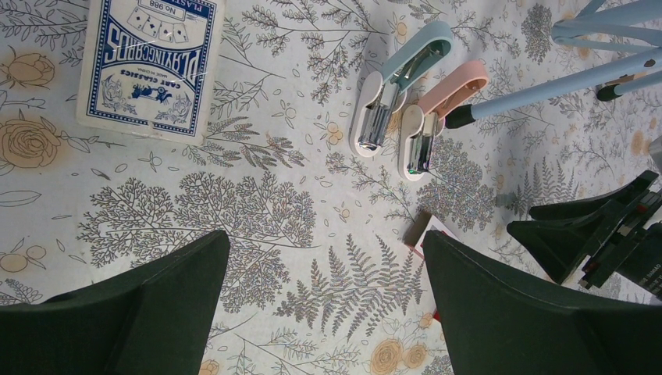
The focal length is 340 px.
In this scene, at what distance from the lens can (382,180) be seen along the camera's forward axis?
0.978 ft

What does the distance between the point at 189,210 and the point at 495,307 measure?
19.8 centimetres

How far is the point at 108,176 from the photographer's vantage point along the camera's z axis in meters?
0.201

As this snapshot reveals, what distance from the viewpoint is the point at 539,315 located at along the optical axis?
0.223 feet

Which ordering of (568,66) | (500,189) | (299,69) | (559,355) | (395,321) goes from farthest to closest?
(568,66) > (500,189) > (395,321) > (299,69) > (559,355)

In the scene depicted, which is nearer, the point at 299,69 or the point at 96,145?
the point at 96,145

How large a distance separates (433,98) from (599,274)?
22.7cm

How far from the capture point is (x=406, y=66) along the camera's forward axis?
24.7 cm

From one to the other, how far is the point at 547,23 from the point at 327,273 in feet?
1.221

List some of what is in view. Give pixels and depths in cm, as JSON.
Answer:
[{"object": "playing card box", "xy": [148, 58], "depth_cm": 18.6}]

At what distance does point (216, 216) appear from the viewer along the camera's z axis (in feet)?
0.770

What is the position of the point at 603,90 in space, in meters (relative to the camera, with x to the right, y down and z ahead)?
(0.360, -0.134, 0.441)

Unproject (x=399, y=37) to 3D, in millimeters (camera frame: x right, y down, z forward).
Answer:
(57, -130, 285)

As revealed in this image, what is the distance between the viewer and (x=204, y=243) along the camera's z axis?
12.3cm

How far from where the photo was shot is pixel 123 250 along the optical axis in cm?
21.0

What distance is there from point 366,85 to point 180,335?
0.222 meters

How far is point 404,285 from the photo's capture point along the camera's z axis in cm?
33.0

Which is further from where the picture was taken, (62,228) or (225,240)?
(62,228)
